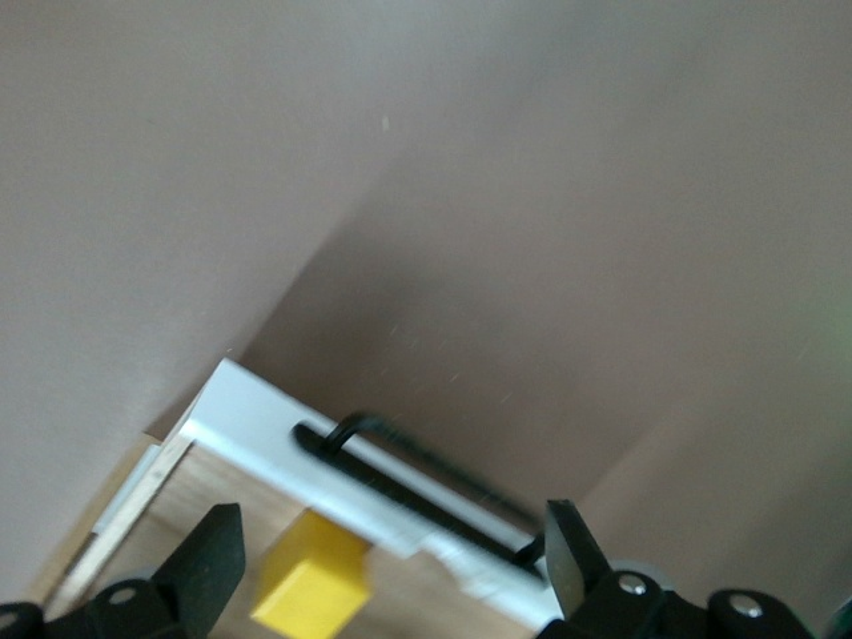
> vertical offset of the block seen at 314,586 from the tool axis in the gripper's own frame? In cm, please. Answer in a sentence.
The up/down move of the end effector in its own frame that lines it up with the block seen at 314,586 is 10.6 centimeters down.
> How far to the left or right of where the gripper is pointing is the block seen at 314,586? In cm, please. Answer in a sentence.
The arm's lateral step to align the jaws with the block seen at 314,586 is 5.3 centimeters left.
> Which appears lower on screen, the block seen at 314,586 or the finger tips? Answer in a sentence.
The block seen at 314,586 is lower in the picture.
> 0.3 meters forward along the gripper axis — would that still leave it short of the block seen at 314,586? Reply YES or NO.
NO
